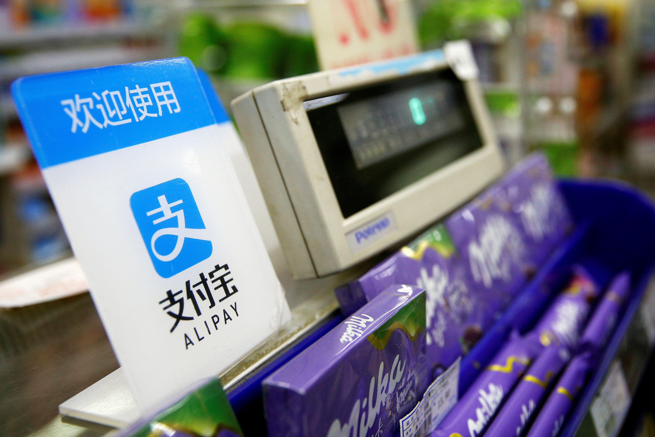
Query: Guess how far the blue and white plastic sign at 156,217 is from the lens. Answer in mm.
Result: 364 mm
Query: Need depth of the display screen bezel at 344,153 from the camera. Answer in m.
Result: 0.470 m
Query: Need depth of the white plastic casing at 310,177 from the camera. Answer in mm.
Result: 440 mm
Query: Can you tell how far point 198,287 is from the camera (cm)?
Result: 37.4 cm
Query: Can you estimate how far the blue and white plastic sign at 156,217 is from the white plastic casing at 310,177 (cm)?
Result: 12.2 cm
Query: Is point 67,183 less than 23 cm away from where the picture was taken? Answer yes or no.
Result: no
